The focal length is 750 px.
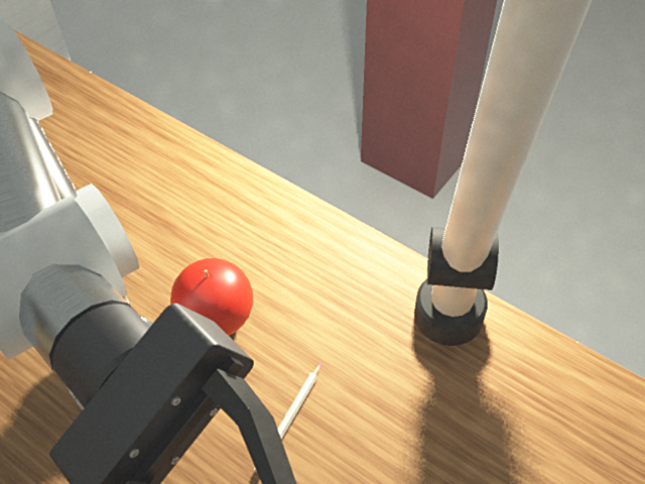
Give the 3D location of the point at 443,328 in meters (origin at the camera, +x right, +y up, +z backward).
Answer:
(0.117, -0.083, -0.720)

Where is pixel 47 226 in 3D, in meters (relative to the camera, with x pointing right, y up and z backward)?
(-0.168, 0.010, -0.464)

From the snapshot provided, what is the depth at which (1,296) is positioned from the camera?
443mm

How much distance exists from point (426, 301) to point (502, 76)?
35.7 cm

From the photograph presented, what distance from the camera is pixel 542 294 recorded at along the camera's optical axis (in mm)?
1752

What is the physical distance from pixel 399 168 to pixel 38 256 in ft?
5.048

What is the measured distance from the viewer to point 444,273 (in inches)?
26.11

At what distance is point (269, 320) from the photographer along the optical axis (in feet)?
2.516

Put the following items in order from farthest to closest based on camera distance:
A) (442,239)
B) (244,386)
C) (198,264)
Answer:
(198,264), (442,239), (244,386)

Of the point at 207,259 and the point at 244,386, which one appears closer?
the point at 244,386

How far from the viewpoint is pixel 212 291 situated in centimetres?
70.2

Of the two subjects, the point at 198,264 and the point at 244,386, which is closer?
the point at 244,386

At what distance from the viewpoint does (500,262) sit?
1.811 metres

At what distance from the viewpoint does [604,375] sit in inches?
28.44

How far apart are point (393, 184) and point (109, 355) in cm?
160.7

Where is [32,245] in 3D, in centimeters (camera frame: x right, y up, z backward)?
(-17.4, -0.2, -45.5)

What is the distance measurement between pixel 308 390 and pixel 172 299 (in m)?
0.156

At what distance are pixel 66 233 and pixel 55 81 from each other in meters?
0.604

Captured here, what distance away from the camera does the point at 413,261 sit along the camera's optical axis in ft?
2.654

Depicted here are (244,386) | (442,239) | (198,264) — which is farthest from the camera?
(198,264)

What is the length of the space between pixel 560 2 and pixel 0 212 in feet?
1.144

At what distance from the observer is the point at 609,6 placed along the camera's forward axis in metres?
2.431
